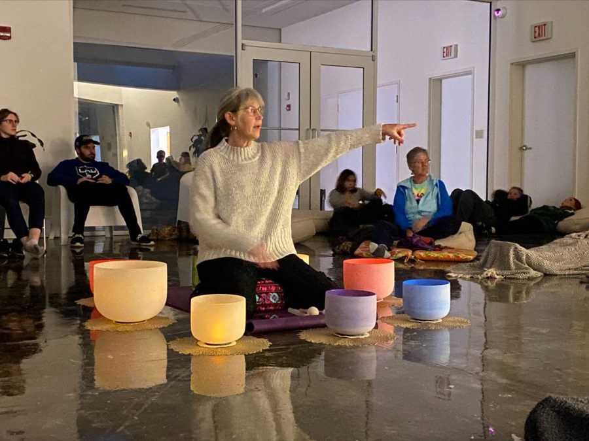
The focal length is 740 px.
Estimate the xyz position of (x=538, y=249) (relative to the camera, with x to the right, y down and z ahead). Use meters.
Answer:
(1.40, 0.17, 4.24)

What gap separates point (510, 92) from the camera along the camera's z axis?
8.27 m

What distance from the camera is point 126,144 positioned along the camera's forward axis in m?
7.41

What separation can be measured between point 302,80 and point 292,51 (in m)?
0.33

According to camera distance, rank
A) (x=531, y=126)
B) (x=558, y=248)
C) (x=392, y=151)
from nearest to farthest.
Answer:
(x=558, y=248) → (x=531, y=126) → (x=392, y=151)

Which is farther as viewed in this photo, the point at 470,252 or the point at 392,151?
the point at 392,151

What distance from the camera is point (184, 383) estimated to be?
1968 mm

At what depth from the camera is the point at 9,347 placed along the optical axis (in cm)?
242

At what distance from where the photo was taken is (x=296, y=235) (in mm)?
6055

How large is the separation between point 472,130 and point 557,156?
1.19 meters

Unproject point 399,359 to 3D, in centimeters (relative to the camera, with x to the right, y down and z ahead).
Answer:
(32, 42, 223)

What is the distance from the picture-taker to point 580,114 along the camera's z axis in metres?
7.53

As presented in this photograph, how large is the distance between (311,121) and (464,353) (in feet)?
20.1

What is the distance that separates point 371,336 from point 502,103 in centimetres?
646

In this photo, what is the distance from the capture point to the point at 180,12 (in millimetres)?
7848

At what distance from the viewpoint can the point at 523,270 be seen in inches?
160

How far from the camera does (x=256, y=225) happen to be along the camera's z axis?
9.37ft

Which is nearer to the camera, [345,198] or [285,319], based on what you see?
[285,319]

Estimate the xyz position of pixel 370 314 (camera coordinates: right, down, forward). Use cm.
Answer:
(25, 32, 247)

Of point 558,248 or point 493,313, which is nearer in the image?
point 493,313

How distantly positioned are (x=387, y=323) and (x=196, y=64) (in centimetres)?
550

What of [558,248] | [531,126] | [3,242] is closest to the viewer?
[558,248]

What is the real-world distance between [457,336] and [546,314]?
24.9 inches
